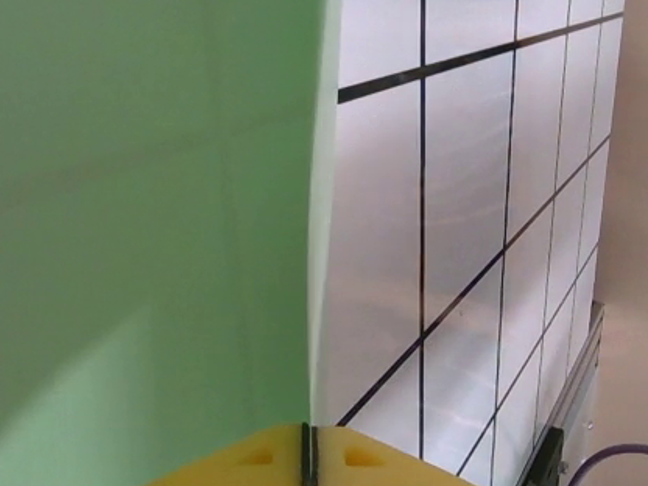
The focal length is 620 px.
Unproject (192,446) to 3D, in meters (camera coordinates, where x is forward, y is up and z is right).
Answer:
(0.135, -0.045, -0.029)

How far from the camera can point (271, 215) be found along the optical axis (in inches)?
5.74

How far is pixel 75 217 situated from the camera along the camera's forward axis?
100 millimetres

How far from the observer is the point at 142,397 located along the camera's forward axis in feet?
0.394

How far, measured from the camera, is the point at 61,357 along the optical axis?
4.04 inches

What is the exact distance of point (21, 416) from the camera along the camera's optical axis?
9.8cm

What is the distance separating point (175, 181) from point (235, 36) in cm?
3.3

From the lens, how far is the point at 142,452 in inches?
4.83

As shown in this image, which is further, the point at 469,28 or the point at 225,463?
the point at 469,28

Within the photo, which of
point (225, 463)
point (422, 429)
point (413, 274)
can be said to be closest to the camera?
point (225, 463)

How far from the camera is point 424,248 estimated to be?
0.750 feet

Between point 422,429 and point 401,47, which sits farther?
point 422,429

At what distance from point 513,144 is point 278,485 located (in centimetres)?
26.1

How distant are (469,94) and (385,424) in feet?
0.426

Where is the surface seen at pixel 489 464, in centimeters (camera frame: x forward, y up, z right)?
(36.5, -13.0, 9.7)

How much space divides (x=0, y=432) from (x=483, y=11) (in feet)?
0.724

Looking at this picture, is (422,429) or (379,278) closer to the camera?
(379,278)

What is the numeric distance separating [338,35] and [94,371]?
102mm

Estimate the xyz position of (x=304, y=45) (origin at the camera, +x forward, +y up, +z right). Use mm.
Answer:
(146, 47, -5)

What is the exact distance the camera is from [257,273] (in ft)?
0.477

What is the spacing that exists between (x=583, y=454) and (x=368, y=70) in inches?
25.13

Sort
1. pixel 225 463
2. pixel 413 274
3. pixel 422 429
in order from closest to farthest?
pixel 225 463, pixel 413 274, pixel 422 429

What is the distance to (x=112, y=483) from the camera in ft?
0.384
